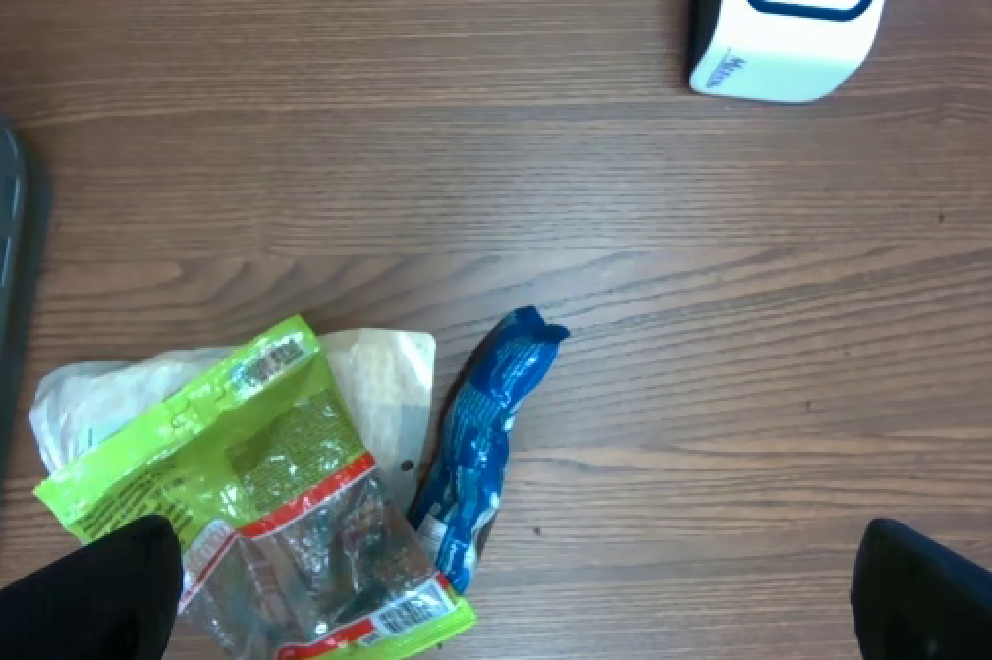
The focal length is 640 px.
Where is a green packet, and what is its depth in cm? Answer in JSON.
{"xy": [319, 594], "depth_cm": 31.8}
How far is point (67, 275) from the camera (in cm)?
37.1
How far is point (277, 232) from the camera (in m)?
0.380
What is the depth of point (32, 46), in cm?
37.1
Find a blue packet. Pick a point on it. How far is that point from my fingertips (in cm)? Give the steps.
Where the fingertips would meet: at (501, 554), depth ≈ 9.5 cm
Blue packet: at (515, 354), depth ≈ 34.3 cm
Forward = object depth − fingertip depth = 34.3 − 9.5 = 24.8 cm
Right of the fingertips ≈ 0.5 cm
Down from the fingertips ≈ -2.0 cm
Distance = √(forward² + right² + down²) = √(24.8² + 0.5² + (-2.0)²) = 24.9 cm
